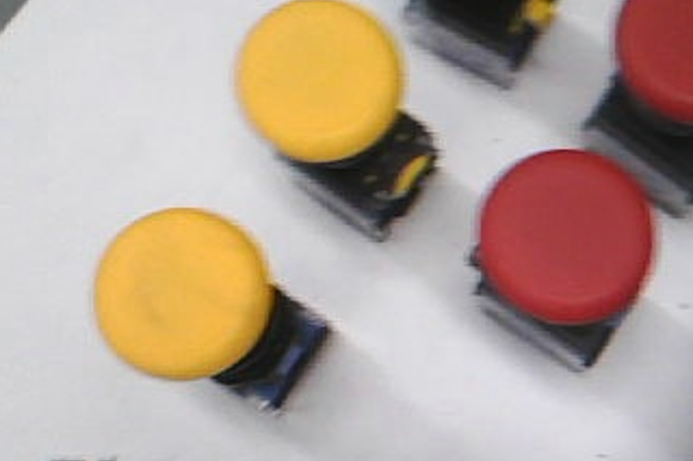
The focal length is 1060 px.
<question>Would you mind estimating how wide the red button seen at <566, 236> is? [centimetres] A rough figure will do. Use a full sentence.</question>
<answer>From the image, the width of the red button seen at <566, 236> is estimated at 4 centimetres.</answer>
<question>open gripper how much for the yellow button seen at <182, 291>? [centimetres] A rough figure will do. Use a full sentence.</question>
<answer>In reality, the yellow button seen at <182, 291> is 4 centimetres wide.</answer>
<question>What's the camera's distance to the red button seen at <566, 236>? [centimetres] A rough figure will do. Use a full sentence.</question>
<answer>The red button seen at <566, 236> lies at roughly 22 centimetres from the camera.</answer>
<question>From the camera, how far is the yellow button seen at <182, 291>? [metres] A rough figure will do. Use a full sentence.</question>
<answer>The yellow button seen at <182, 291> appears at a camera distance of 0.23 metres.</answer>
